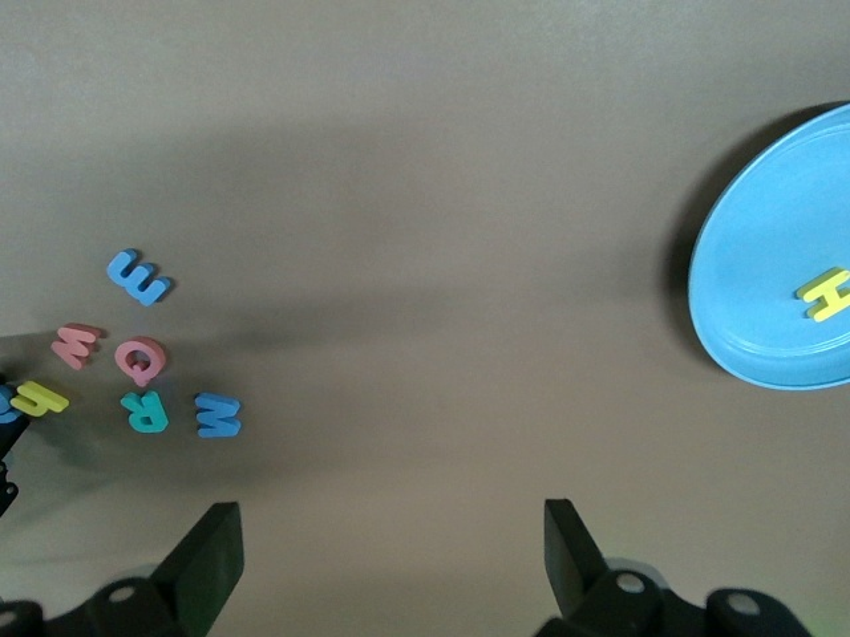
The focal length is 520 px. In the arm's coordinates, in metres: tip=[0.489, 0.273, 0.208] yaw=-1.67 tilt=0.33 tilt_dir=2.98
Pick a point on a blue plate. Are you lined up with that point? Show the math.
Blue plate: at (774, 232)
Going straight down, the gripper lands at: (414, 274)
Error right in the image ≈ 0.240 m
Error up in the image ≈ 0.028 m
Image right, in the arm's axes = (cos(yaw), sin(yaw)) = (cos(-1.67), sin(-1.67)) = (-0.099, -0.995)
Image up, in the arm's axes = (-sin(yaw), cos(yaw)) = (0.995, -0.099)
Move = error right * image right + error up * image up = 0.240 * (-0.099, -0.995) + 0.028 * (0.995, -0.099) = (0.004, -0.242) m
Target = tip + move = (0.489, 0.273) + (0.004, -0.242) = (0.493, 0.031) m
Length of the move = sqrt(0.004^2 + (-0.242)^2) = 0.242 m
Lined up (within 0.02 m)? 0.242 >= 0.02, so no
